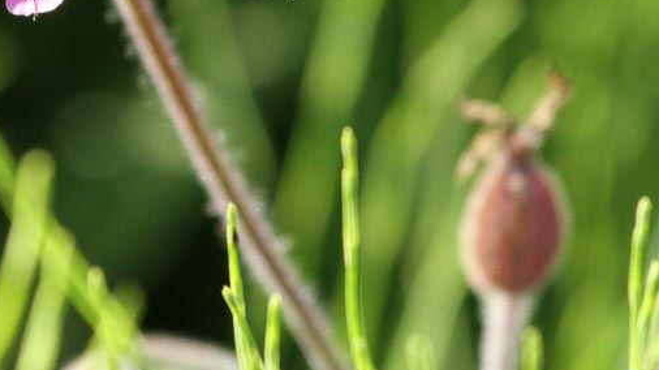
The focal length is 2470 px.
Quick one: depth of the seed capsule @ 513,201, in inches? Roughly is fine. Just the number.
Answer:
8
